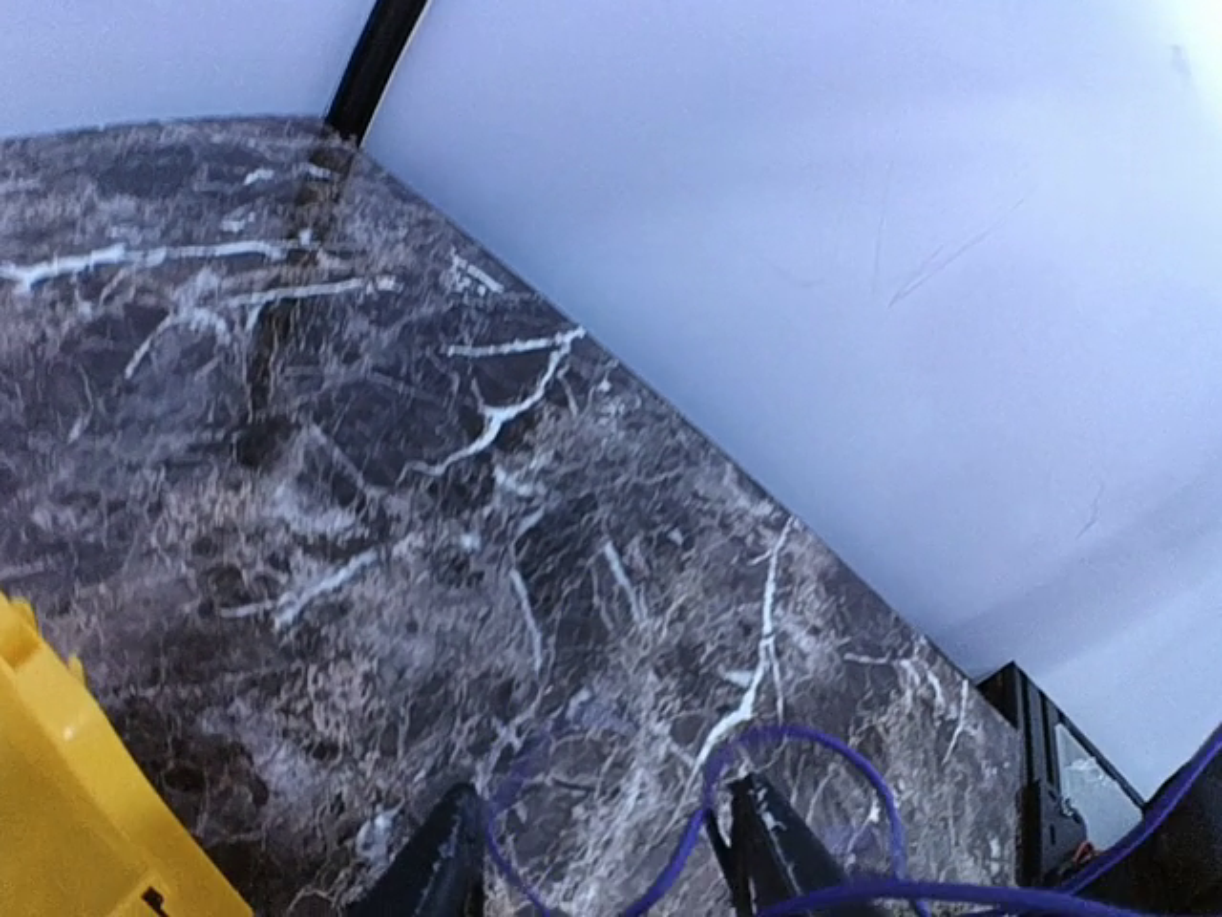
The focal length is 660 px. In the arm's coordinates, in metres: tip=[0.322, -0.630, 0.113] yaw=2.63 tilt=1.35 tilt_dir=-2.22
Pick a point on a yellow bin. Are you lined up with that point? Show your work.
Yellow bin: pixel (96, 845)
Spot straight below the gripper: (426, 903)
Error right in the image ≈ -0.087 m
Error up in the image ≈ -0.013 m, after correcting for the viewing angle (in raw pixels, the point is above the landing spot)
Image right, in the arm's axes = (cos(yaw), sin(yaw)) = (cos(2.63), sin(2.63)) = (-0.872, 0.490)
Image up, in the arm's axes = (-sin(yaw), cos(yaw)) = (-0.490, -0.872)
Move = error right × image right + error up × image up = -0.087 × (-0.872, 0.490) + (-0.013) × (-0.490, -0.872) = (0.082, -0.031) m
New position = tip + move = (0.322, -0.630) + (0.082, -0.031) = (0.404, -0.661) m
Length of the move = √(0.082² + (-0.031)²) = 0.088 m
Lined up (within 0.02 m)? 0.088 ≥ 0.02, so no
